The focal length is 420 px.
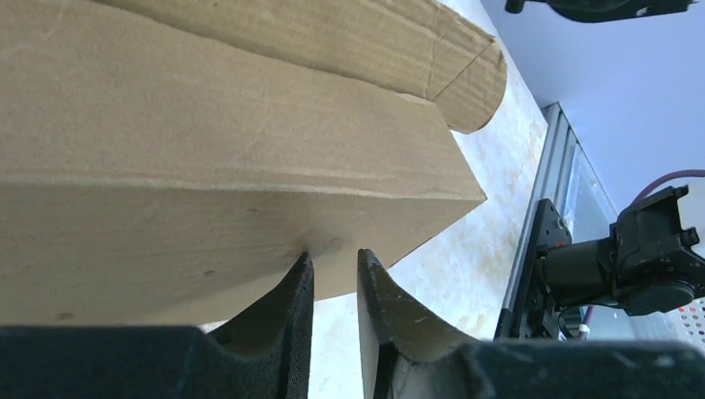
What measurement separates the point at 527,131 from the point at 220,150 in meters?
0.511

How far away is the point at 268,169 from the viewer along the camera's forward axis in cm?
10.5

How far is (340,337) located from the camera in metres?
0.246

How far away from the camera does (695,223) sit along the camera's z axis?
324 millimetres

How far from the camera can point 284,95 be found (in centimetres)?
12.4

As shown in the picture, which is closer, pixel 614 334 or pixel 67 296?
pixel 67 296

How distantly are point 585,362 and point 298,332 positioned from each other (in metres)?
0.054

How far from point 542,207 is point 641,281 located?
148 millimetres

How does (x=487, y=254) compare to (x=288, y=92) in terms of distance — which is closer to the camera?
(x=288, y=92)

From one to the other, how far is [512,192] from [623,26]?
28.3 cm

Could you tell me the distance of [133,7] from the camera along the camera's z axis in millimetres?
98

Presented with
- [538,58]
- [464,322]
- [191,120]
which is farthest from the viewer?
[538,58]

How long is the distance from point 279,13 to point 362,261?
77mm

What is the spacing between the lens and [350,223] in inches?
5.56

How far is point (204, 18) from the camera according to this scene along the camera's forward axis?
0.356 ft

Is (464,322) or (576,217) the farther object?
(576,217)

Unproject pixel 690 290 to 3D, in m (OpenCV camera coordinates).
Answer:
(0.263, 0.071, 0.331)

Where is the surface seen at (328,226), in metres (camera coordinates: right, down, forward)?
(-0.008, 0.009, 0.135)

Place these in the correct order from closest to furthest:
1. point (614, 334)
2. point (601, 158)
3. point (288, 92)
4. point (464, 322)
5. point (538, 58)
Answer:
1. point (288, 92)
2. point (464, 322)
3. point (614, 334)
4. point (538, 58)
5. point (601, 158)

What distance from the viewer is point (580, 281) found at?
1.314ft

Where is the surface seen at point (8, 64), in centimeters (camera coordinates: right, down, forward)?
(-6.1, -2.4, 7.2)

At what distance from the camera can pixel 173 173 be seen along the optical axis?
86 mm
